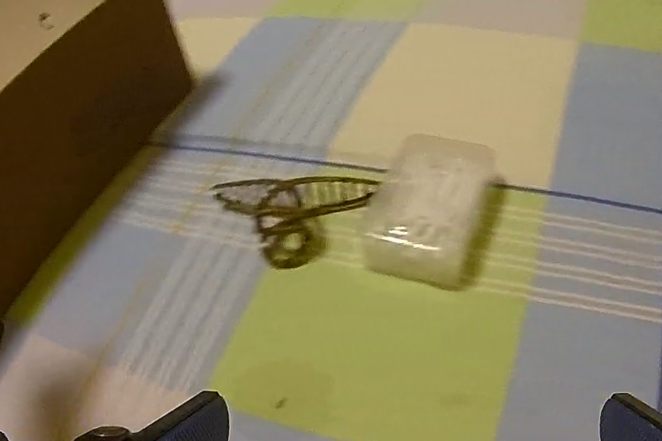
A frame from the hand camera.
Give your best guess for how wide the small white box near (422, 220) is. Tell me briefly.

To grasp the small white box near (422, 220), the gripper must open about 6.0 cm.

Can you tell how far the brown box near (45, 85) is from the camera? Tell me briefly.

The brown box near (45, 85) has a depth from the camera of 29.8 cm.

